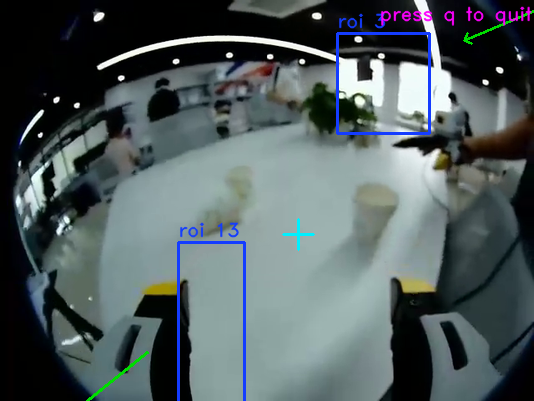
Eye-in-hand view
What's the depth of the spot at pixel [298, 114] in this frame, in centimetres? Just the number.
143.6

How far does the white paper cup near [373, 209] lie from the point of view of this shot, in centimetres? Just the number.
21.7

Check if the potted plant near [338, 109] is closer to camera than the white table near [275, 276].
no

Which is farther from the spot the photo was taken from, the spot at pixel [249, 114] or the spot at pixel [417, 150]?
spot at pixel [249, 114]

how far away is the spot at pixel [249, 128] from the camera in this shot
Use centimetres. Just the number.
235.7

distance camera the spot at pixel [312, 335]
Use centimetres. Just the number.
17.2

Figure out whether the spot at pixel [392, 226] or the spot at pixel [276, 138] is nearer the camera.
spot at pixel [392, 226]

